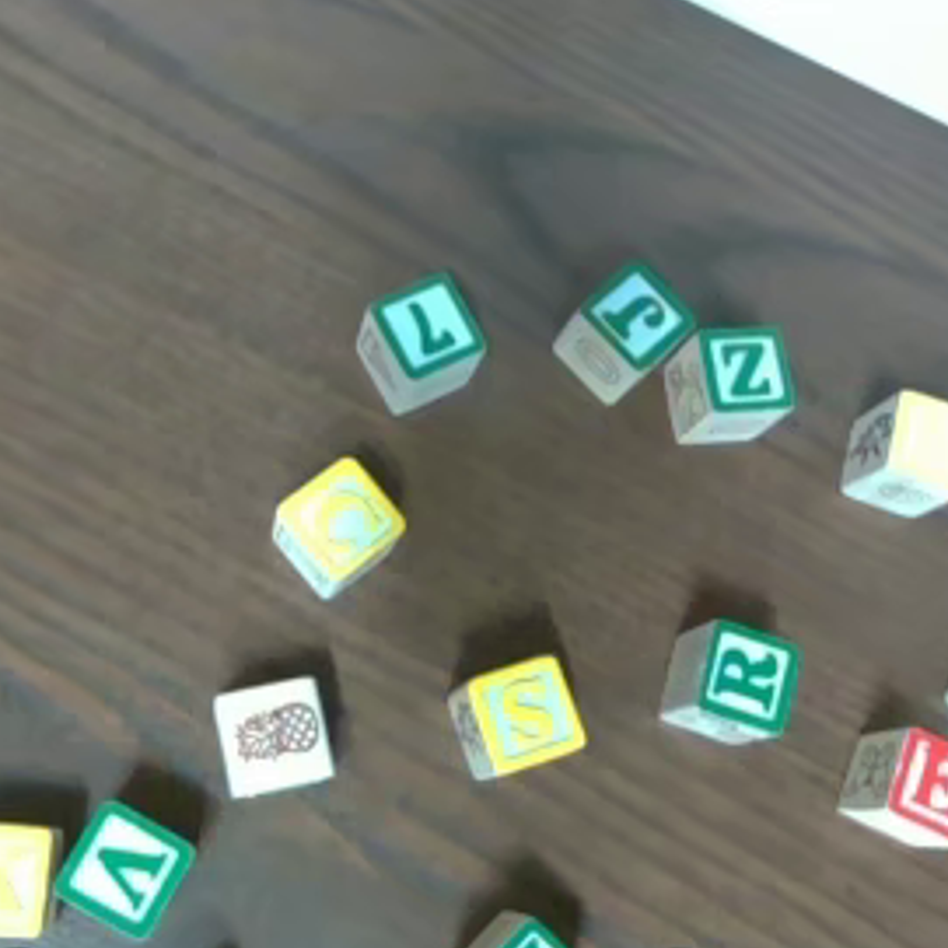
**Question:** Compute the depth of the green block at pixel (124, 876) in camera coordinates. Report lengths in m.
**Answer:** 0.32 metres

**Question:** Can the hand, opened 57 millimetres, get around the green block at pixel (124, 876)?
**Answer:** yes

